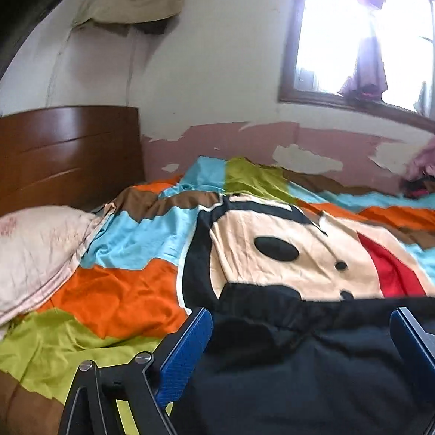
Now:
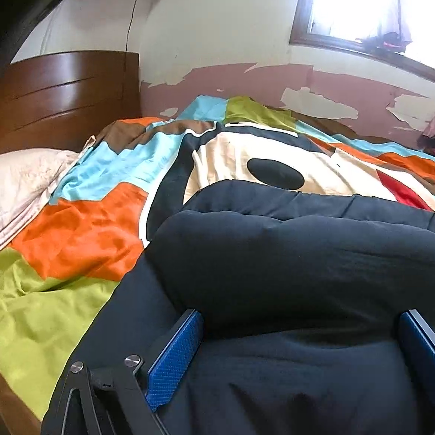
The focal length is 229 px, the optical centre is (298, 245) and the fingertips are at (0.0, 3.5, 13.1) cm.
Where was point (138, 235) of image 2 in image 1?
[178, 304]
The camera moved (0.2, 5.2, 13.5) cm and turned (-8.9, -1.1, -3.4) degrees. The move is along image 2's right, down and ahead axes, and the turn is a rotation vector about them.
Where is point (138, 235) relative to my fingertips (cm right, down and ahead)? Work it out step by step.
In image 1: (178, 304)
Lens distortion: too large to triangulate
Estimated depth ≈ 26.2 cm
Right of the camera ≈ -22.3 cm
Down from the camera ≈ -1.3 cm
Offset = (right, down, depth) − fingertips = (-22.3, -1.3, 26.2) − (0.0, 3.5, 13.1) = (-22.3, -4.8, 13.1) cm
Between the fingers? no
